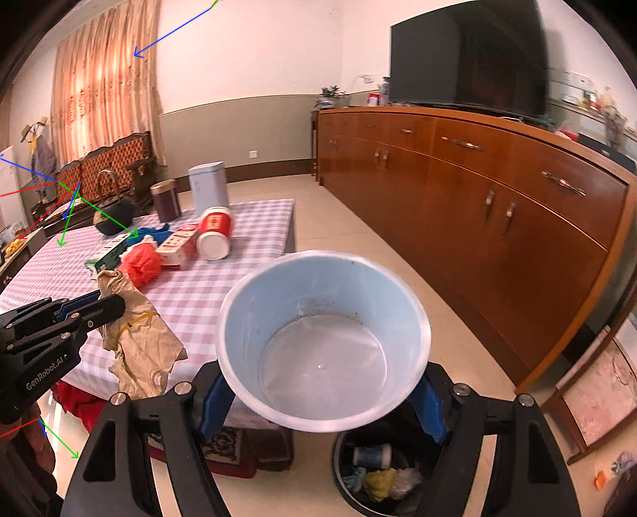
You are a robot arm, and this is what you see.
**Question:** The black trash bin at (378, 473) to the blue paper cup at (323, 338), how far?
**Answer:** The blue paper cup at (323, 338) lies at a distance from the black trash bin at (378, 473) of about 52.8 centimeters.

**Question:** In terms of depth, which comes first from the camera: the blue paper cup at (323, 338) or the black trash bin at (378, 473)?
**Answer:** In the comparison between the blue paper cup at (323, 338) and the black trash bin at (378, 473), the closer to the camera is the blue paper cup.

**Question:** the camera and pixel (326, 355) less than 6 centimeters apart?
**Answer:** No.

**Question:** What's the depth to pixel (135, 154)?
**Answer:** Pixel (135, 154) appears at a camera distance of 177.7 centimeters.

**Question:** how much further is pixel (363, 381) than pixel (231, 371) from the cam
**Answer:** With pixel (231, 371) set to zero depth, pixel (363, 381) sits at 2.8 centimeters.

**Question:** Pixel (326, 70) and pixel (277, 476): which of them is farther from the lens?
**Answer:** Comparing pixel (277, 476) and pixel (326, 70), the more distant object is pixel (326, 70).

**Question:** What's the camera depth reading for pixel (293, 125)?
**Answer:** From the lens, pixel (293, 125) is about 231.4 centimeters away.

